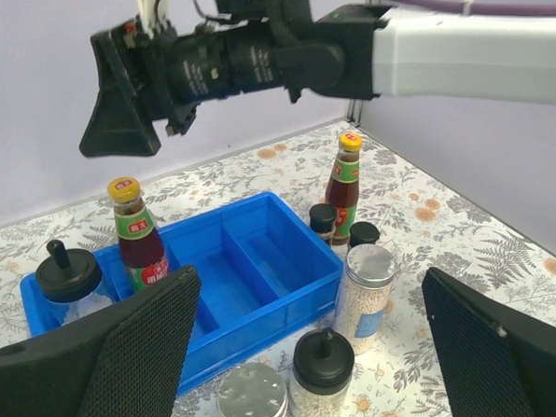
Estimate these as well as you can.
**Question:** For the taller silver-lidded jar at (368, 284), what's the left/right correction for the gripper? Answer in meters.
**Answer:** Close to 0.057 meters right.

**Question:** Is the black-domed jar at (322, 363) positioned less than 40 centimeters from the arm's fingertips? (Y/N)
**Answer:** Y.

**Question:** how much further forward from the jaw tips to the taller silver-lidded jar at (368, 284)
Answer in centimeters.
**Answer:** It's 14.7 centimeters.

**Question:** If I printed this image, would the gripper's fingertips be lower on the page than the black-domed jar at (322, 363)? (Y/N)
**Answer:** N.

